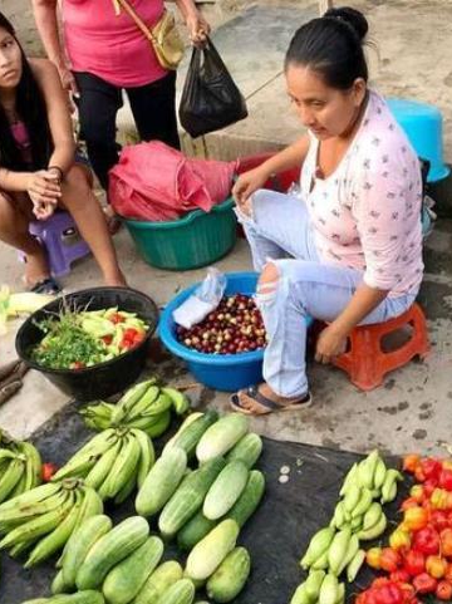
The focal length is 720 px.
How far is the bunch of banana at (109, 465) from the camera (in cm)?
260.0
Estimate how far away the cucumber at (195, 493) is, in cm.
242.8
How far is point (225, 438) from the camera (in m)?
2.658
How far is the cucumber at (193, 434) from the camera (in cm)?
271.1
